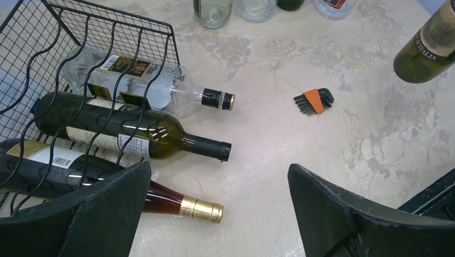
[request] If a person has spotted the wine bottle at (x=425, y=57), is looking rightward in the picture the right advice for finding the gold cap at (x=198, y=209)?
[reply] no
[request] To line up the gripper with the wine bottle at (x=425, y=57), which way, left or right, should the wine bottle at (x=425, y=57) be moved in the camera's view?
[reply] left
